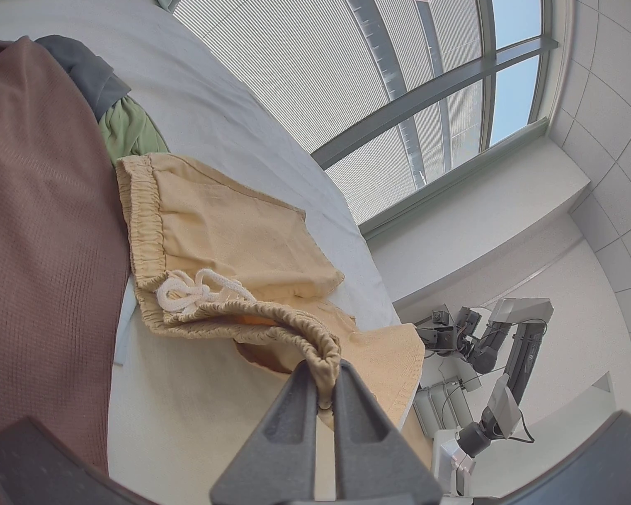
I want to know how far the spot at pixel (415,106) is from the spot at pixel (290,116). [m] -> The distance separating the spot at pixel (415,106) and the spot at pixel (290,116) is roughly 0.861 m.
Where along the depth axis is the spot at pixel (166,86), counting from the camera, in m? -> The spot at pixel (166,86) is at a depth of 0.286 m.
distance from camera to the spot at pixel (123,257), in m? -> Relative to the camera, the spot at pixel (123,257) sits at a depth of 0.141 m.
